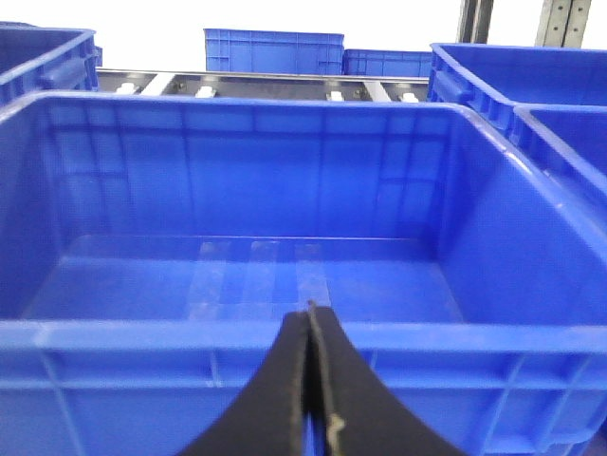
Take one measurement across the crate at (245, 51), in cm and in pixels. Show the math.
Physical size ≈ 41.4 cm
Edges: (206, 49), (343, 54)
Size in pixels = √((343 − 206)² + (54 − 49)²) = 137 px
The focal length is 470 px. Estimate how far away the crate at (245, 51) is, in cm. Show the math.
Depth = focal length × physical size ÷ size in pixels = 470 × 41.4 ÷ 137 = 142.0 cm
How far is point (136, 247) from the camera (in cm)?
50.9
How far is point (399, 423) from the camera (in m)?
0.068
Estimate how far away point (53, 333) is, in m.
0.189
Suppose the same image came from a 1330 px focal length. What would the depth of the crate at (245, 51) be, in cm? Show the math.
Depth = focal length × physical size ÷ size in pixels = 1330 × 41.4 ÷ 137 = 401.9 cm
